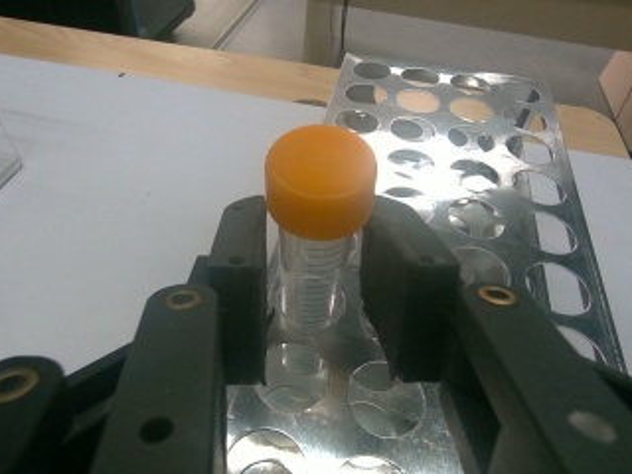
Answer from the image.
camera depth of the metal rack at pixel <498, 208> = 155 mm
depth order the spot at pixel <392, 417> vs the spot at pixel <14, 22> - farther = The spot at pixel <14, 22>
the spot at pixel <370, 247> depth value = 89 mm
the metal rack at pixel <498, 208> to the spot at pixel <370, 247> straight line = 86 mm
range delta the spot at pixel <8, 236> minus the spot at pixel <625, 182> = -78 mm
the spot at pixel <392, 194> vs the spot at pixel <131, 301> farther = The spot at pixel <131, 301>
